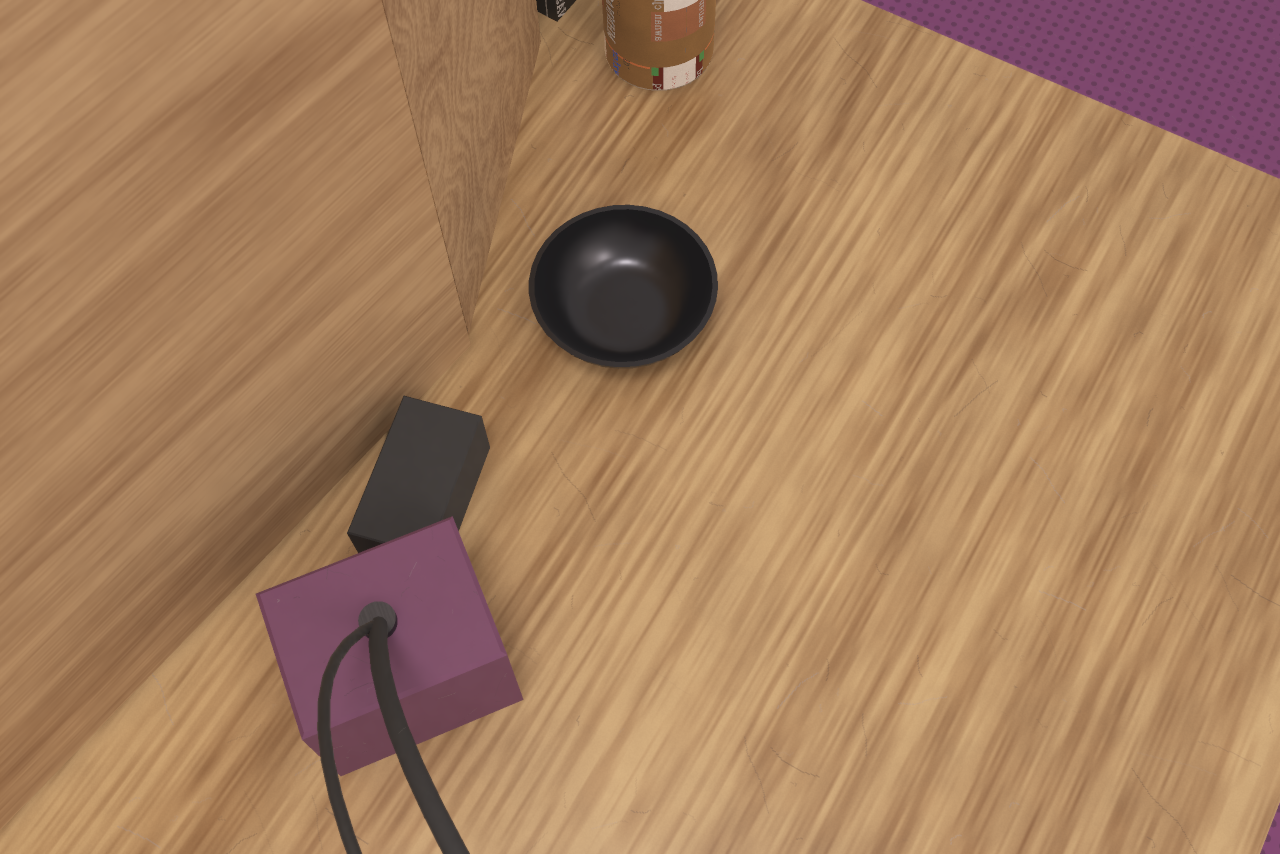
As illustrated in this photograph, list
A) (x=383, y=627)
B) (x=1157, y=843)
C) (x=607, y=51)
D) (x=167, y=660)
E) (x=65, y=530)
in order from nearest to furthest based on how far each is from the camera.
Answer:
1. (x=65, y=530)
2. (x=383, y=627)
3. (x=1157, y=843)
4. (x=167, y=660)
5. (x=607, y=51)

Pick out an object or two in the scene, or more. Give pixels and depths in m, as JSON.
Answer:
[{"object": "bowl", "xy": [623, 286], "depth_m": 0.753}]

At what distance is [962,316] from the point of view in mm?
746

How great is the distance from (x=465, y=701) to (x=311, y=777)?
0.089 meters

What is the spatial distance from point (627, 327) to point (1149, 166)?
12.61 inches

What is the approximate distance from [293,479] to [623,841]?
234mm

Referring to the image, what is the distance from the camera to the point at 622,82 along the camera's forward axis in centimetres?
81.9

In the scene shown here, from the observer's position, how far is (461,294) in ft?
2.344

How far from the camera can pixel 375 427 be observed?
703 millimetres

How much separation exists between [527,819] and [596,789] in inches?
1.37

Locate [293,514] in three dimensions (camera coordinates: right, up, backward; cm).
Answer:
(-17.5, -4.4, -68.6)

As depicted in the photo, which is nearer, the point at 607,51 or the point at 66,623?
the point at 66,623

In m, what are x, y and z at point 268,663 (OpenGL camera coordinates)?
(-0.182, -0.116, -0.667)

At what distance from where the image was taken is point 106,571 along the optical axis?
57.7 centimetres

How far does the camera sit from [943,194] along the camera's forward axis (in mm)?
781

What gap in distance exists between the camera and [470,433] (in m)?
0.676

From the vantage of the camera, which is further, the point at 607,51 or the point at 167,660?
the point at 607,51

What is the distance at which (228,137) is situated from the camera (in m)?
0.478
